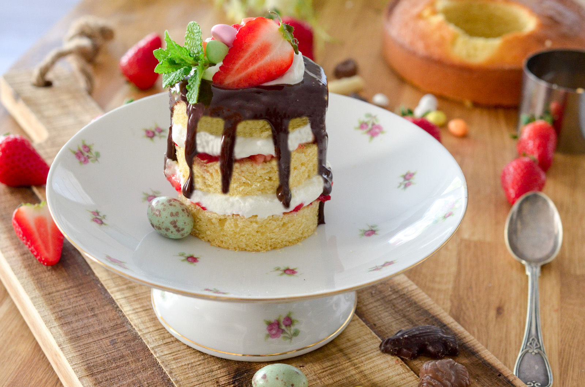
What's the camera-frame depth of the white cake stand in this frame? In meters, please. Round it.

The camera is 0.42 m from the white cake stand.

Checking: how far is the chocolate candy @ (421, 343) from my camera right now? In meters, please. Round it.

Somewhere near 0.44 m.

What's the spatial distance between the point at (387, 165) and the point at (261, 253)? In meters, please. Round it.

They're about 0.09 m apart.

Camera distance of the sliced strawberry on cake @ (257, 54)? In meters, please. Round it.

Maybe 0.41 m.

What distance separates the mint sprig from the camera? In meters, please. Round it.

Roughly 0.41 m.

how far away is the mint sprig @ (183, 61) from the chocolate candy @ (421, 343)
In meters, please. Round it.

~0.18 m

